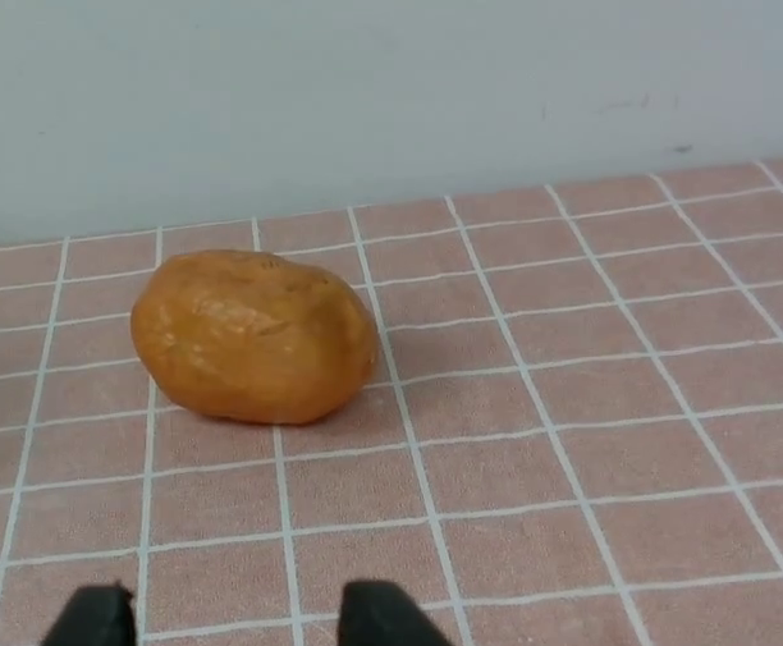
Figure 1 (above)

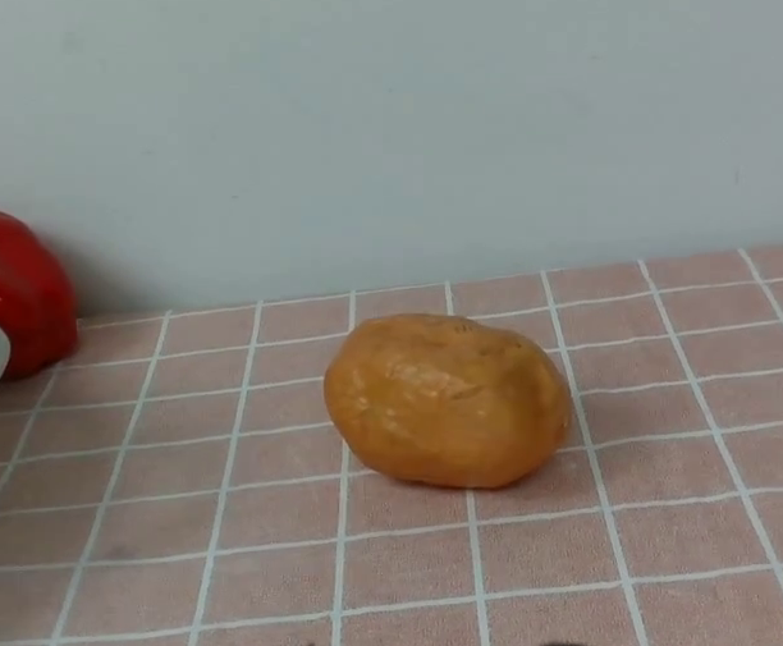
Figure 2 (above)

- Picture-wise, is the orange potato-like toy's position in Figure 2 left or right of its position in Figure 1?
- Right
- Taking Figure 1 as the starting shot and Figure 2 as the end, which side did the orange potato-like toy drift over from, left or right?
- Left
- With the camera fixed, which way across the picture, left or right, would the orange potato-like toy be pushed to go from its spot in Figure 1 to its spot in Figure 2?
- Right
